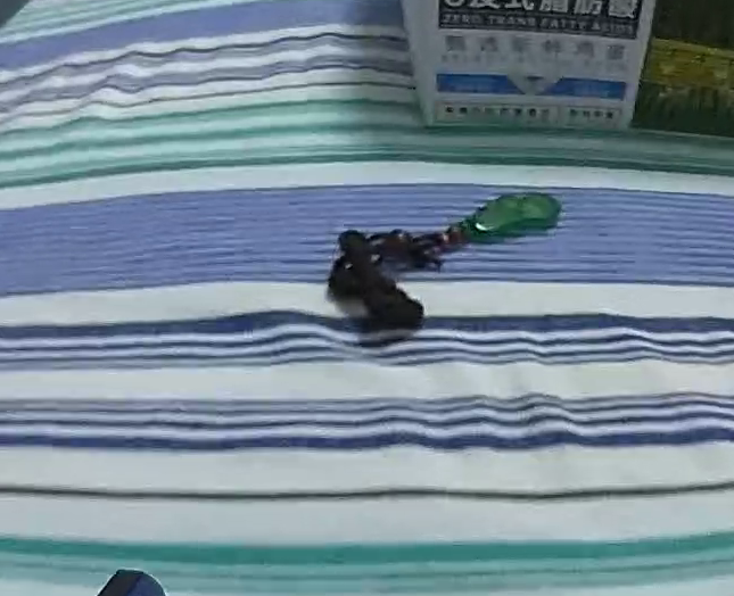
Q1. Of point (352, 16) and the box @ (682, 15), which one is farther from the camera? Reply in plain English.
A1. It's point (352, 16).

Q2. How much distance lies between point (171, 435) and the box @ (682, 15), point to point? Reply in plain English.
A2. I'd say 23.0 cm.

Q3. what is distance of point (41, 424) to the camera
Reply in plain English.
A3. Somewhere near 17.7 cm.

